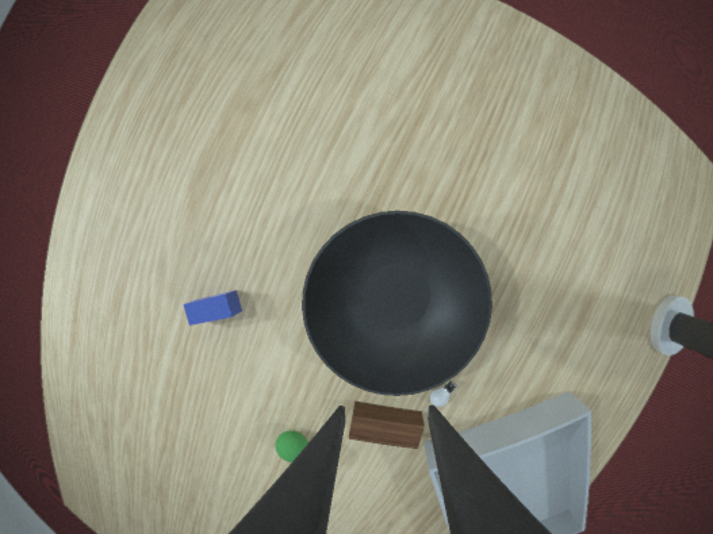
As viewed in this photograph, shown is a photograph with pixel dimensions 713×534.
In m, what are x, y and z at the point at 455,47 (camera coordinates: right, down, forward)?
(0.113, -0.263, 0.322)

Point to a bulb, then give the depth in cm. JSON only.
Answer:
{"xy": [443, 394], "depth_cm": 34.9}

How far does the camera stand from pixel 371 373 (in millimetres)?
330

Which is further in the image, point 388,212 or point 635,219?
point 635,219

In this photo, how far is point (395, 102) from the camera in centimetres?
33.7

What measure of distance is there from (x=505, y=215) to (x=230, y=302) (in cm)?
32.4

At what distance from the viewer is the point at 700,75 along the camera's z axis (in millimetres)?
826

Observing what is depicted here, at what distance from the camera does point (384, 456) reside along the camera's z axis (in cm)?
38.5

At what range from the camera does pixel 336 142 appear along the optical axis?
1.143 ft

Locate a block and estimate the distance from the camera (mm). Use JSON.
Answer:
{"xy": [386, 425], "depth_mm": 341}

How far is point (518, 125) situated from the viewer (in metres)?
0.326

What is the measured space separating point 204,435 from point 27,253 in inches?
78.71

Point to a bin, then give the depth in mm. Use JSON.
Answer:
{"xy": [539, 463], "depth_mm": 364}

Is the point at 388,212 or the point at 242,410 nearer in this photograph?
the point at 388,212

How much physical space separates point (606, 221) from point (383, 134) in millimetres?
297

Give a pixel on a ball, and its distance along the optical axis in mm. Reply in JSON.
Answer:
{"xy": [290, 445], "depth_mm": 354}

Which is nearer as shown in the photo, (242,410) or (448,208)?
(448,208)

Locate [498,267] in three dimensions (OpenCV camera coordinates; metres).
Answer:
(0.159, 0.000, 0.346)

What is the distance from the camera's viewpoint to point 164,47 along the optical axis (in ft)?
1.164

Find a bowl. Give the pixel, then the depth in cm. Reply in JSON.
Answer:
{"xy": [397, 303], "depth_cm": 35.7}

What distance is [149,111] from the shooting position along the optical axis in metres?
0.366

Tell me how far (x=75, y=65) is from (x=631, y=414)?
101.94 inches
